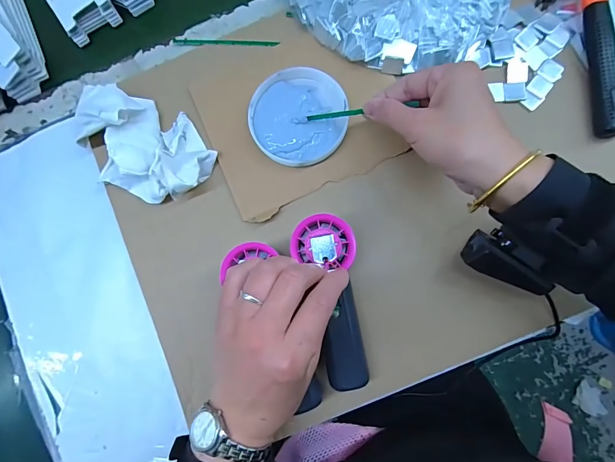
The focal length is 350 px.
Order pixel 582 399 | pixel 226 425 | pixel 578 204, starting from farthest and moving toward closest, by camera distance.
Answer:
pixel 582 399 → pixel 226 425 → pixel 578 204

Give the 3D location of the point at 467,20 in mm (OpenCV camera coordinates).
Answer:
(156, -205, 344)

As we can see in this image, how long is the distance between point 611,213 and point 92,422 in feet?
1.573

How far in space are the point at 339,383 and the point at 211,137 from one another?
0.913 ft

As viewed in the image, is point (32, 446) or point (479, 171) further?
point (32, 446)

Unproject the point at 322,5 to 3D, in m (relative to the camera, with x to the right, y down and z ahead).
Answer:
(0.016, -0.241, 0.377)

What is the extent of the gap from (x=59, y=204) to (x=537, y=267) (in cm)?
46.3

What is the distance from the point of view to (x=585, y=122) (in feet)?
1.159

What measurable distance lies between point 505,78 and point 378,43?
13.6 centimetres

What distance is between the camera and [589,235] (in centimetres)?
23.7

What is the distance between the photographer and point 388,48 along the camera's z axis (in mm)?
358

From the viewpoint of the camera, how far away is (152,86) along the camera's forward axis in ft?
1.292

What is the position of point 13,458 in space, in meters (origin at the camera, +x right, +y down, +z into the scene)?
(-0.302, 0.233, 0.362)

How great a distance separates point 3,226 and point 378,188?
0.410 metres

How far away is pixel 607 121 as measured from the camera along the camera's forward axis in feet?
1.105

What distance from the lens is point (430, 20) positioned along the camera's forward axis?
13.53 inches

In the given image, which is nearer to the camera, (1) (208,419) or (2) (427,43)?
(1) (208,419)

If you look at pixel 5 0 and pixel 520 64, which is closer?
pixel 520 64

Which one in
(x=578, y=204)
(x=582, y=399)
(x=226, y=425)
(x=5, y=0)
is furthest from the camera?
(x=582, y=399)

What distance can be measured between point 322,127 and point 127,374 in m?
0.322

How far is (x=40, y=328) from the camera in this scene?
1.232ft

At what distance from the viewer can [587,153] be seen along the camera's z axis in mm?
351

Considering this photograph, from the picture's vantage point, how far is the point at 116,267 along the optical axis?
37.0 cm
